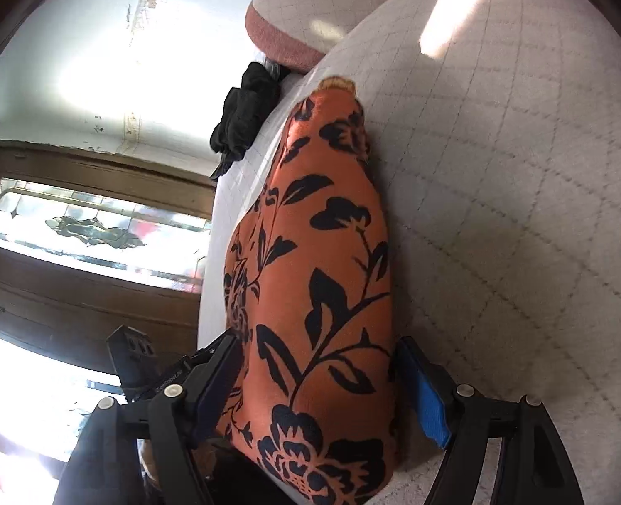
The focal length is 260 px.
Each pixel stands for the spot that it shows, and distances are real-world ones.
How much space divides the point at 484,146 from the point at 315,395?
15.9cm

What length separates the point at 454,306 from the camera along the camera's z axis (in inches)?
4.46

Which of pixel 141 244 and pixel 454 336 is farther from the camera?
pixel 141 244

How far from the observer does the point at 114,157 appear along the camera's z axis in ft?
3.035

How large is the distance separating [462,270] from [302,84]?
0.463 meters

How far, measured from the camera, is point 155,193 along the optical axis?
1.047 m

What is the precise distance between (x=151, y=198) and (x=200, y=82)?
0.585m

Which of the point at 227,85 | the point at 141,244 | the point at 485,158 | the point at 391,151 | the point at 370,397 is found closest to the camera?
the point at 370,397

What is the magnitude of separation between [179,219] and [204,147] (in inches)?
14.88

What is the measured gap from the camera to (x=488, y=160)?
0.111 m

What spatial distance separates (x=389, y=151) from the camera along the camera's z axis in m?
0.182

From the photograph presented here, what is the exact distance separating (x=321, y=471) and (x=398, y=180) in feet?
0.591

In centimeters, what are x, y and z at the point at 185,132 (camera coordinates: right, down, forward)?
(-58.8, -57.3, 100.7)

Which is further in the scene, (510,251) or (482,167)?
(482,167)

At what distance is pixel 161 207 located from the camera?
41.66 inches

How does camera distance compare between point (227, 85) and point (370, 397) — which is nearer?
point (370, 397)

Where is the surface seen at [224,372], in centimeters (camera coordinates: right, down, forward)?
(-3.2, 4.4, 8.4)

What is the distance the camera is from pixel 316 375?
0.322 ft

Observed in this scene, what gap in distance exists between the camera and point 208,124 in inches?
38.58

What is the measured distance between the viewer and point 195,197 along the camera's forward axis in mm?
1157

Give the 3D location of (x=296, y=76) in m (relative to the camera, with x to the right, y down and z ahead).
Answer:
(-0.032, -0.392, 0.470)

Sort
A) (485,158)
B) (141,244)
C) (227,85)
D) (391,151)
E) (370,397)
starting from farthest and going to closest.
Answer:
(141,244), (227,85), (391,151), (485,158), (370,397)

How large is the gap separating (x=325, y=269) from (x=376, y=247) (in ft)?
0.090
